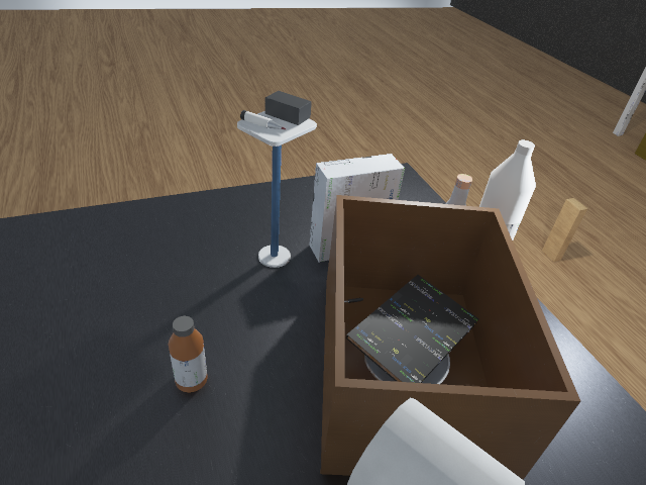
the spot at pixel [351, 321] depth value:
94.1 cm.
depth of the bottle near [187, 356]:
74.4 cm.
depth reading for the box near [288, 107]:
85.7 cm.
